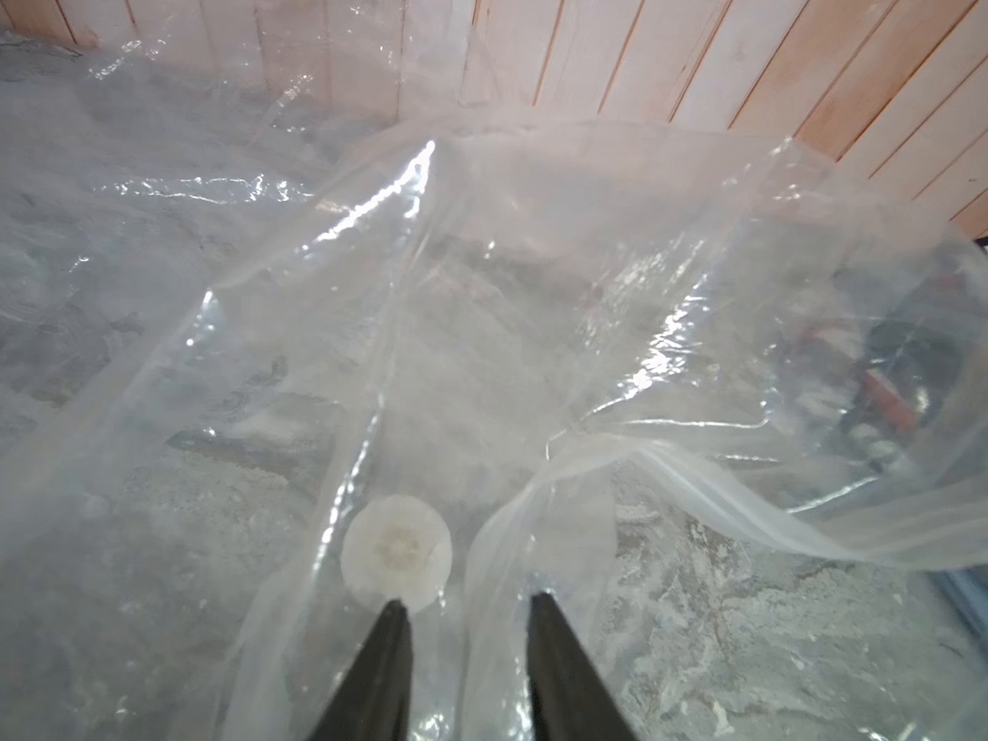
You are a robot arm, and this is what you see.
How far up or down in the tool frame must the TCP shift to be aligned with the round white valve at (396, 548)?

You'd move 8.1 cm down.

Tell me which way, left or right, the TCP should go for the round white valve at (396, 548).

Left!

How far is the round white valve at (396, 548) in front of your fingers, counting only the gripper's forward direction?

Close to 8.9 cm.

